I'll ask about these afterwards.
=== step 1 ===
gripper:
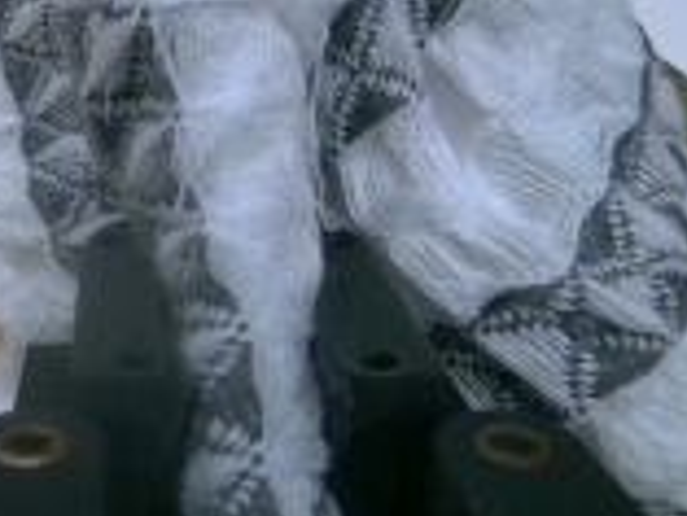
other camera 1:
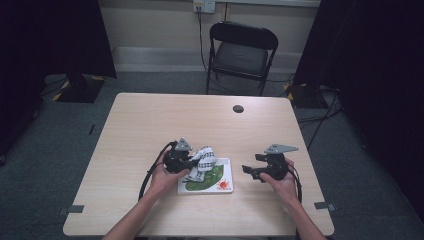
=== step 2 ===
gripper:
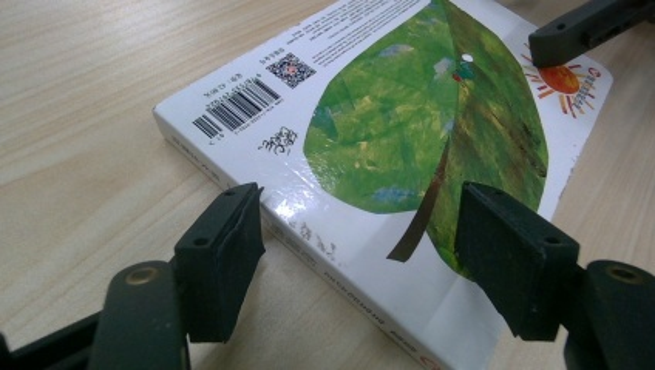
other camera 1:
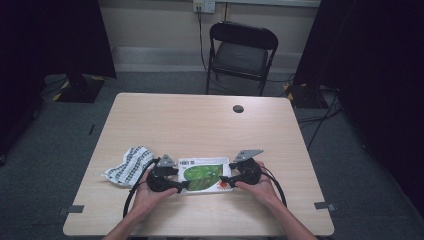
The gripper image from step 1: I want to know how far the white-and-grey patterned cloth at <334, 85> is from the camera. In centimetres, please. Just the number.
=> 8.5
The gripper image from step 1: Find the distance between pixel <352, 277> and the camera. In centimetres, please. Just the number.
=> 8.2
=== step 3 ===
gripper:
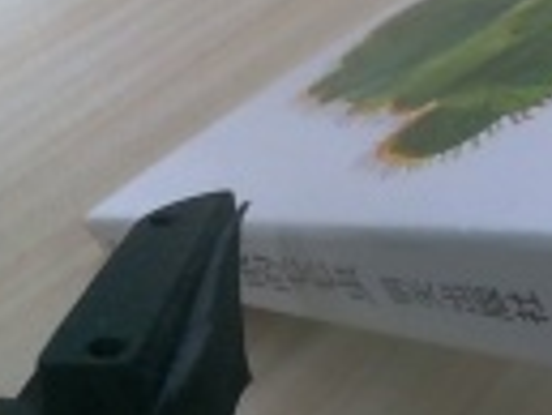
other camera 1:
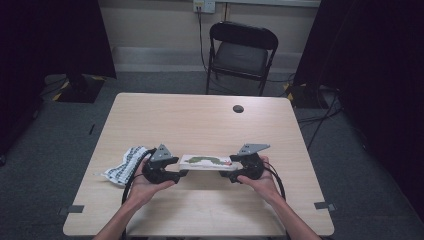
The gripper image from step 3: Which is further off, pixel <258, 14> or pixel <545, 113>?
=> pixel <258, 14>
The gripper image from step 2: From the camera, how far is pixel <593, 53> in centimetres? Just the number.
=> 19.9
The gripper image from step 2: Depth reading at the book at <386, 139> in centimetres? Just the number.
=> 10.8
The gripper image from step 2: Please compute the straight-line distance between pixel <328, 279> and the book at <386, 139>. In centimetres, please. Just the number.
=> 4.9
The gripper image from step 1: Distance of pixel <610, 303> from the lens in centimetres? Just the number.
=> 8.2
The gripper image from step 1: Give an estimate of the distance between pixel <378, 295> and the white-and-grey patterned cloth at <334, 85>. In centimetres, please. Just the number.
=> 1.9
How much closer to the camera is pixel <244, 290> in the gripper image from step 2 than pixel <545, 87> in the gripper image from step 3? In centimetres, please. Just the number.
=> 2.1
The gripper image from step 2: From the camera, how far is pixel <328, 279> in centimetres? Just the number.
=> 10.7
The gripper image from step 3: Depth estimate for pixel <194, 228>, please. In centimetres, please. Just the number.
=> 9.3
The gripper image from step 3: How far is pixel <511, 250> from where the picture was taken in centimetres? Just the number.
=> 7.4
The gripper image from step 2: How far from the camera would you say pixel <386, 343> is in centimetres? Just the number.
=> 10.4
